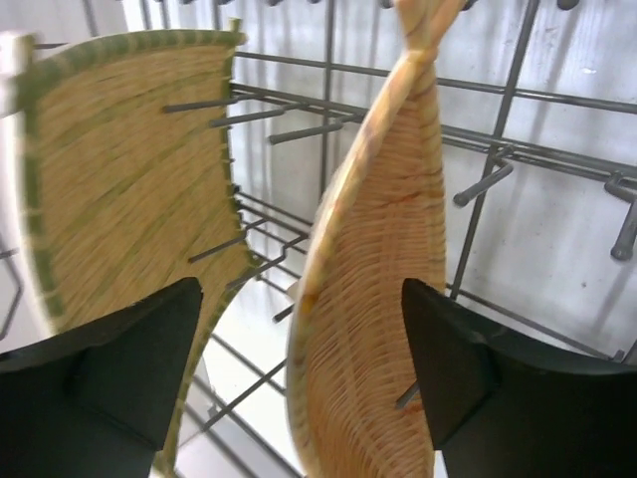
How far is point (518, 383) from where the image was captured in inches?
2.66

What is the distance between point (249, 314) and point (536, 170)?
372 mm

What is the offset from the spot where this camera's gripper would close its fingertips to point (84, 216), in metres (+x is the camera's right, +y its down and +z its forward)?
(-0.089, -0.027, 0.006)

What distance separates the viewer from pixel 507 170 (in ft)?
0.688

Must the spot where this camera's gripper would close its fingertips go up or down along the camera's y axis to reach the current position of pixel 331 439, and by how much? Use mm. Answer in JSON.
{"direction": "down", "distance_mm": 65}

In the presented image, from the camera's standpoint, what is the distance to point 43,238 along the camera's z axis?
0.131m

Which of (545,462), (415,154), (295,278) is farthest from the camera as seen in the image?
(295,278)

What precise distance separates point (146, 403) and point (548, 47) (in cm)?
22.4

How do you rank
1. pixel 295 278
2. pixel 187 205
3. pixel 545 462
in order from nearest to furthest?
pixel 545 462 < pixel 187 205 < pixel 295 278

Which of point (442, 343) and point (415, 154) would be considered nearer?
point (442, 343)

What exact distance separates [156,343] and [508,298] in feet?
0.721

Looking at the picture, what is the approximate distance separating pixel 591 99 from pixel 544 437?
18.2 centimetres

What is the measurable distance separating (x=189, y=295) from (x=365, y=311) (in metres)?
0.067

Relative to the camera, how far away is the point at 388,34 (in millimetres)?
234

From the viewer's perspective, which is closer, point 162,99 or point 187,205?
point 162,99

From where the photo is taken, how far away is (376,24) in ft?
0.776

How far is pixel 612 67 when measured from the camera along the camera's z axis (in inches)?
6.82

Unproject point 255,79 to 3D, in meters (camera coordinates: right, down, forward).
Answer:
(-0.054, -0.136, 0.318)

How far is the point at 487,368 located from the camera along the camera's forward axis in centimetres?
7.9

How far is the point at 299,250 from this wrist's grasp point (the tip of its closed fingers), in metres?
0.223

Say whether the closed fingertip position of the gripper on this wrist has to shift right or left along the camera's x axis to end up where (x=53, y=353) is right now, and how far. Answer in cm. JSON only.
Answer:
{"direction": "left", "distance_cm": 4.7}

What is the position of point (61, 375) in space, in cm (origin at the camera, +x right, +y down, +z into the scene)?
(-4.6, 2.3, 6.8)

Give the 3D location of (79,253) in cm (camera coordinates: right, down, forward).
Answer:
(-9.6, 0.4, 15.4)

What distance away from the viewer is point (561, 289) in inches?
8.90

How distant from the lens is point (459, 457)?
9.5cm

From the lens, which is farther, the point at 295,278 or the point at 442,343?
the point at 295,278

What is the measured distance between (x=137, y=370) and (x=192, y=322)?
43mm
